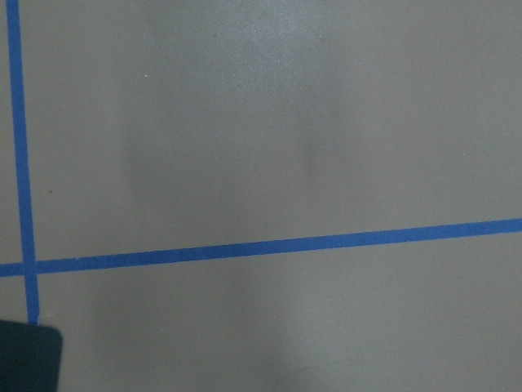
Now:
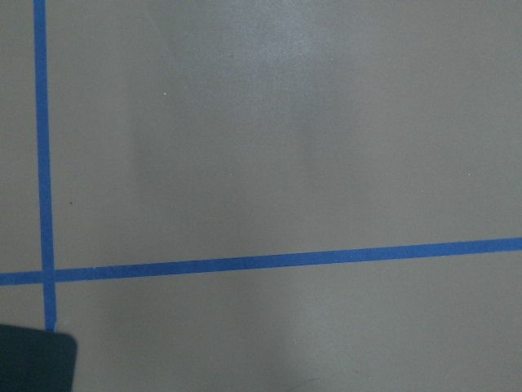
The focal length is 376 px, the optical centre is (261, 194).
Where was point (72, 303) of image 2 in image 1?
[55, 295]
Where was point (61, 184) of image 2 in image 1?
[40, 172]
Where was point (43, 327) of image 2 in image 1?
[26, 321]
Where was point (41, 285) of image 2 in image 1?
[22, 277]
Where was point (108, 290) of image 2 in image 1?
[93, 281]
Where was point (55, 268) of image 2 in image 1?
[37, 259]
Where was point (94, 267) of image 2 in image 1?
[77, 257]
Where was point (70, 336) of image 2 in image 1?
[55, 328]
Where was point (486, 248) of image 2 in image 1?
[483, 230]
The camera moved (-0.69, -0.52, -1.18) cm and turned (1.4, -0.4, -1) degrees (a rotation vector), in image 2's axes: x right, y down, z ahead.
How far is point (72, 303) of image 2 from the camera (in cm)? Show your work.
In image 1: (55, 295)
Lens distortion: small
Without the rotation = (55, 295) rotated by (-1.4, 0.4, 1) degrees = (55, 301)
Parallax in x = 55 - 72 = -17 px
Pixels from centre = 55 - 261 = -206 px
Depth = (focal length × move right - pixels from centre × move ahead) / parallax = (376 × (-0.69) - (-206) × (-1.18)) / (-17) = (-259.44 - 243.08) / (-17) = -502.52 / (-17) = 29.6 cm
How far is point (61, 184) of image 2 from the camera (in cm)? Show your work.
In image 1: (40, 172)
Lens distortion: small
Without the rotation = (40, 172) rotated by (-1.4, 0.4, 1) degrees = (44, 177)
Parallax in x = 44 - 61 = -17 px
Pixels from centre = 44 - 261 = -217 px
Depth = (focal length × move right - pixels from centre × move ahead) / parallax = (376 × (-0.69) - (-217) × (-1.18)) / (-17) = (-259.44 - 256.06) / (-17) = -515.5 / (-17) = 30.3 cm
